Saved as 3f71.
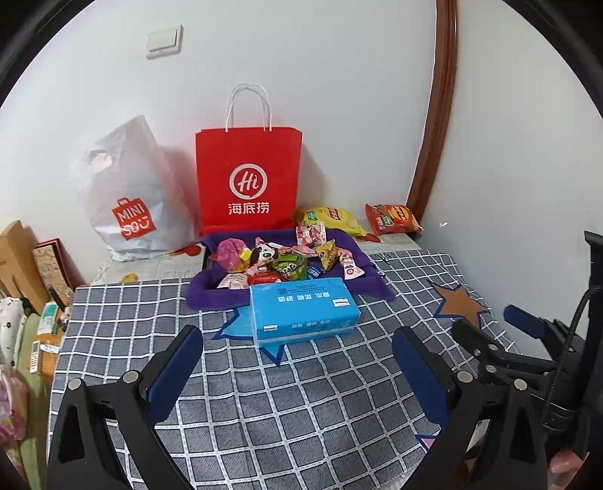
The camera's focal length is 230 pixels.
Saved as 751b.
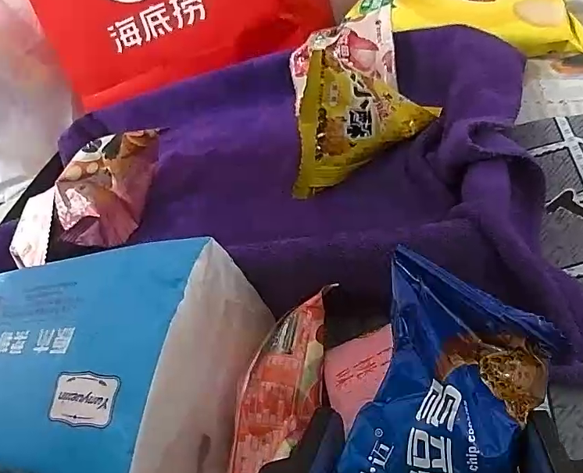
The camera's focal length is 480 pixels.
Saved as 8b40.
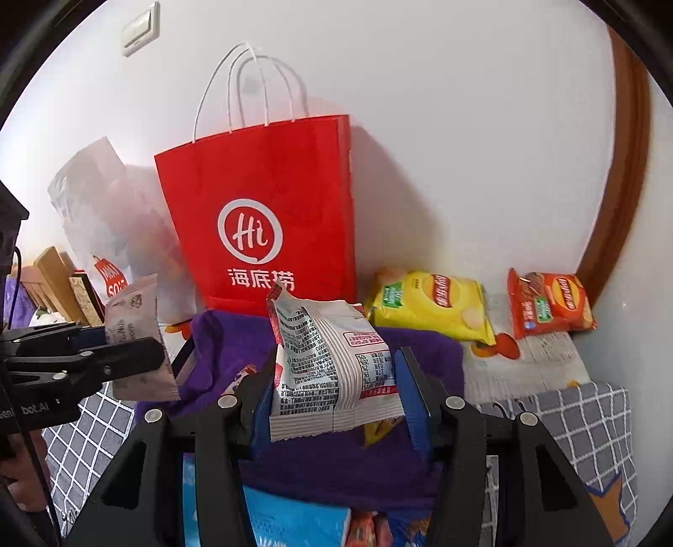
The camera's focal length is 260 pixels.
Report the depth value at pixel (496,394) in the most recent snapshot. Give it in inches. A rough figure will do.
10
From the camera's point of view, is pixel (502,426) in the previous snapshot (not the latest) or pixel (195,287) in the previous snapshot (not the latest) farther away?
pixel (195,287) in the previous snapshot (not the latest)
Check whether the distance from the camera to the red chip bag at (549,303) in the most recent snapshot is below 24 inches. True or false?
true
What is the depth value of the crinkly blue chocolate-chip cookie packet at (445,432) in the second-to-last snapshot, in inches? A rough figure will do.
4
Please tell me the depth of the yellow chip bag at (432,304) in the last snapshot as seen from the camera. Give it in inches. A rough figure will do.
13
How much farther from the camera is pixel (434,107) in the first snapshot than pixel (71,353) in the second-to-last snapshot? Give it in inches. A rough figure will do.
15
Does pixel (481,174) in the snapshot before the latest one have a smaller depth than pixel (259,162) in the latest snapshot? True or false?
true
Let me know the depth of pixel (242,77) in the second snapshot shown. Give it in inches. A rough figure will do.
14
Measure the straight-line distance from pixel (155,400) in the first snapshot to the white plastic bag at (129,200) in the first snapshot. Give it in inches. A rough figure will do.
19
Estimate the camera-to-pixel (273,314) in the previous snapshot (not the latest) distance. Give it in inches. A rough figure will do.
7
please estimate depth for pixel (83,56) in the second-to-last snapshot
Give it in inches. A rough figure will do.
15
